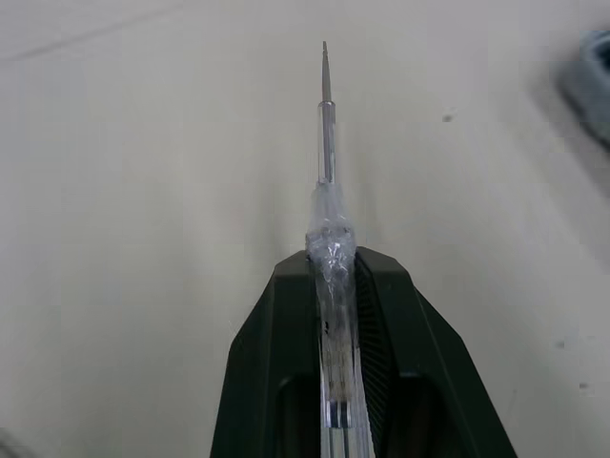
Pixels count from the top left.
pixel (394, 286) or pixel (220, 244) farther away: pixel (220, 244)
distant one of pixel (340, 226), pixel (529, 223): pixel (529, 223)
pixel (547, 114) range from camera (inches): 6.4
